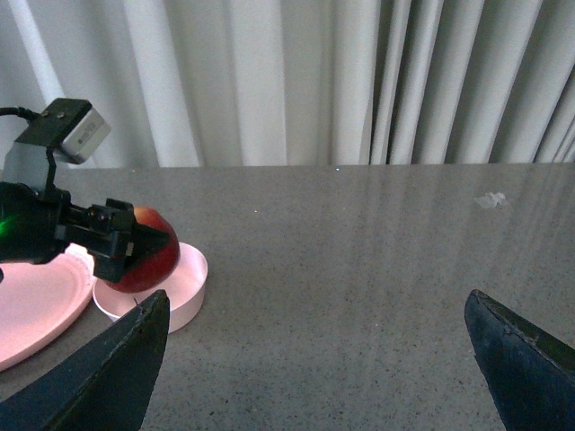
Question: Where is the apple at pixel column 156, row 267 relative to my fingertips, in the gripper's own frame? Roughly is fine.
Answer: Using the gripper's own axes, the move from the fingertips to the apple at pixel column 156, row 267 is 14 cm to the left, 15 cm down and 20 cm forward.

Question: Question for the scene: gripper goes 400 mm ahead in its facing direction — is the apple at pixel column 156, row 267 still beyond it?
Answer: Nope.

